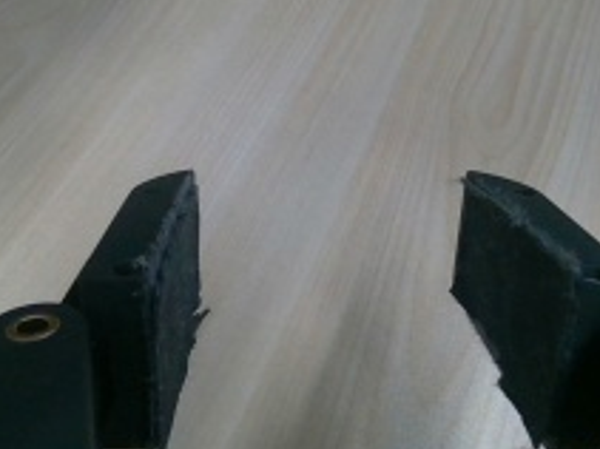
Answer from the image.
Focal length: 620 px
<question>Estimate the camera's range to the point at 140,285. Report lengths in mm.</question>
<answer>73 millimetres.</answer>
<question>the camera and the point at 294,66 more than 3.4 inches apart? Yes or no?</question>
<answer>Yes.</answer>
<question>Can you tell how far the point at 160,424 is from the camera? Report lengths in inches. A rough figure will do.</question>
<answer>3 inches.</answer>
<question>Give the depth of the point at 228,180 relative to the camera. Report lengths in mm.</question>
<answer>190 millimetres.</answer>
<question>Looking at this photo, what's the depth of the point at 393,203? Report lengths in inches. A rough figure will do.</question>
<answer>7 inches.</answer>
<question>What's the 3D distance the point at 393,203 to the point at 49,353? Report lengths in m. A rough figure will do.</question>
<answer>0.14 metres.</answer>
